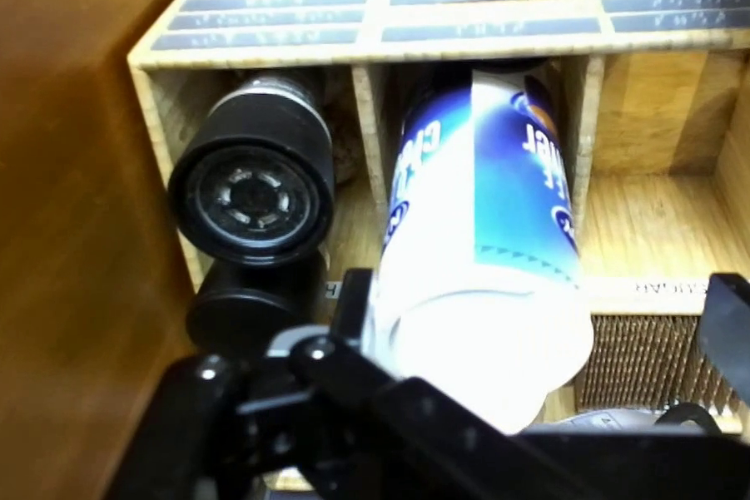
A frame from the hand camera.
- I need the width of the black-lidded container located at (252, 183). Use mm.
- approx. 56 mm
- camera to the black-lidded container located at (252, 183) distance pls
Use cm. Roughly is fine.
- approx. 22 cm
